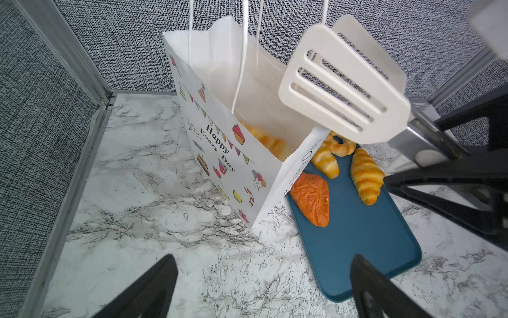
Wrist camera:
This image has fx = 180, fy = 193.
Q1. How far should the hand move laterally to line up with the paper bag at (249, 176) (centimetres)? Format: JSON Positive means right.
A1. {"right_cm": -1.2}

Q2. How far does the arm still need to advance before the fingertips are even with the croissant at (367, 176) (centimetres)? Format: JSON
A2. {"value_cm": 31.4}

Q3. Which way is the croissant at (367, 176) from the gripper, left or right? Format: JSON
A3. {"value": "right"}

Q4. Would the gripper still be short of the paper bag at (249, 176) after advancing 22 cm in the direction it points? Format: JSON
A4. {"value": false}

